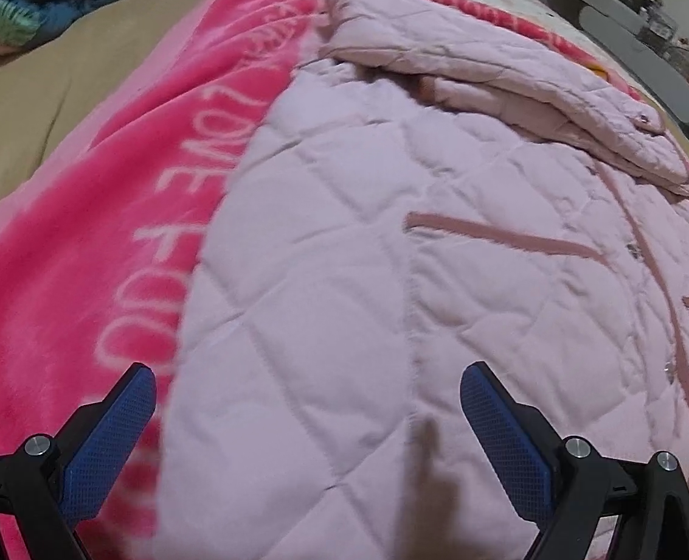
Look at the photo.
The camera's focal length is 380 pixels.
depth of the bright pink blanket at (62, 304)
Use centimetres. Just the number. 15.0
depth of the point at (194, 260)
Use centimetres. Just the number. 17.6
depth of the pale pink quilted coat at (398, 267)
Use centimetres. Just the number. 16.3
